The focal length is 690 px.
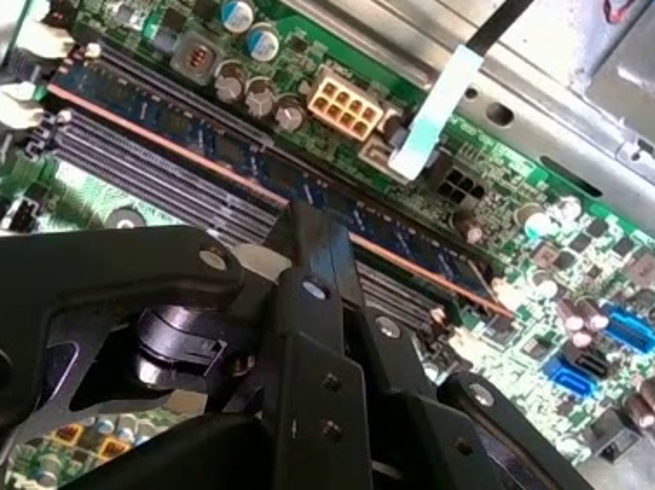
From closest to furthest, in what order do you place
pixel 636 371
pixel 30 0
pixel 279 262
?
pixel 279 262 < pixel 30 0 < pixel 636 371

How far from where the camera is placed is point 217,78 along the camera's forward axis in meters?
0.18

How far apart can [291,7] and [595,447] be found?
0.19m

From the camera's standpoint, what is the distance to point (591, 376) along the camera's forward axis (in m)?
0.24

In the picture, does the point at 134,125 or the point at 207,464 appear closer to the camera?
the point at 207,464

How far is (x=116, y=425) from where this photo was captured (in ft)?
0.78

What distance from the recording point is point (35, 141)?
0.592 ft

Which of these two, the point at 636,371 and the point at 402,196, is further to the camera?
the point at 636,371

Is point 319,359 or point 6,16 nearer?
point 319,359

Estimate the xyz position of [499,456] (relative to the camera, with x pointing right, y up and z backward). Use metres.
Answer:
(0.028, -0.034, -0.111)

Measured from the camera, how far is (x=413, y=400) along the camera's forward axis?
0.327ft

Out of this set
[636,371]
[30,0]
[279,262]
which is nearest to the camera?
[279,262]

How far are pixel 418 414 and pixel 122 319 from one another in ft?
0.15

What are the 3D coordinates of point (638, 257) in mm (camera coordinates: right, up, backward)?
(100, -4, -227)

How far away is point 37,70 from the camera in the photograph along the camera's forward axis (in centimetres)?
16.8

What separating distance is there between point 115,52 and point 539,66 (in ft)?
0.41

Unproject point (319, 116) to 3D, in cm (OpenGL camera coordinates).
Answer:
(-0.2, 3.4, -18.6)

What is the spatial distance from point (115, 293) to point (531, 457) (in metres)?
0.07

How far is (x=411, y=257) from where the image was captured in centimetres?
20.8

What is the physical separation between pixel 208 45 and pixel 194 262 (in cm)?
9.0

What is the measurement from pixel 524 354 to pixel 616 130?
0.08m

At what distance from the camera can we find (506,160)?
210mm

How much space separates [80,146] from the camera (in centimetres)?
19.0
